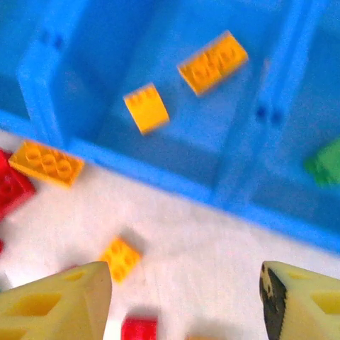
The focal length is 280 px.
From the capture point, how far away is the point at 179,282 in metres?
0.270

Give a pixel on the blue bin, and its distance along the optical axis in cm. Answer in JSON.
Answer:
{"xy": [243, 186], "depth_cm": 18.9}

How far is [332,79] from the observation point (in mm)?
284

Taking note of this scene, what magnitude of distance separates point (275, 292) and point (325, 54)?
0.296 m

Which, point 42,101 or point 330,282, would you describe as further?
point 42,101

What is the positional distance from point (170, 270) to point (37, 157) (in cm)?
17.0

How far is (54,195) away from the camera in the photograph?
288 mm

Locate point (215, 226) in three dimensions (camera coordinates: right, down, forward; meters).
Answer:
(0.045, 0.056, 0.275)

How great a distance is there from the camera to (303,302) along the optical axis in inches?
2.45

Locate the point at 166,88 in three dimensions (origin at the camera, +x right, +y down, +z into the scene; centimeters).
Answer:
(-0.3, -8.6, 29.3)

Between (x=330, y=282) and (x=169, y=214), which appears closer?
(x=330, y=282)

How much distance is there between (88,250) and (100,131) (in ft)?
0.392

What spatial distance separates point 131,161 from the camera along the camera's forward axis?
23.1cm

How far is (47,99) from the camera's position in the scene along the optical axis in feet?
0.633

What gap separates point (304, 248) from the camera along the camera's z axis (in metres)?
0.267

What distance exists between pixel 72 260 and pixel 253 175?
201mm

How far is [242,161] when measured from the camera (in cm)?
17.3

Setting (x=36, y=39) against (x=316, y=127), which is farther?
(x=316, y=127)
